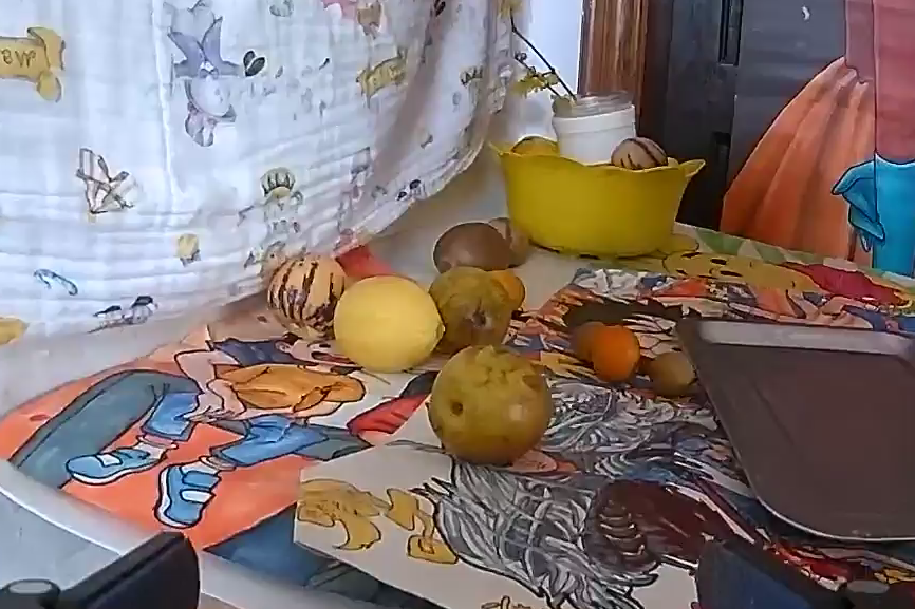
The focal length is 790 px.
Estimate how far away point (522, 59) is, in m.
0.750
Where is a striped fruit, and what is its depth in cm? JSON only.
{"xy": [303, 291], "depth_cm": 45.4}
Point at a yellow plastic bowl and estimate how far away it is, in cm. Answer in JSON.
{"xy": [579, 210], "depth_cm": 71.1}
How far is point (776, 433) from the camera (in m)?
0.397
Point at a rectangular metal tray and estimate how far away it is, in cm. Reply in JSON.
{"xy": [855, 435], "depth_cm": 39.6}
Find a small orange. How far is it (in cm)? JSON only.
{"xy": [614, 354], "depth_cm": 44.1}
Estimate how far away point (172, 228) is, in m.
0.364
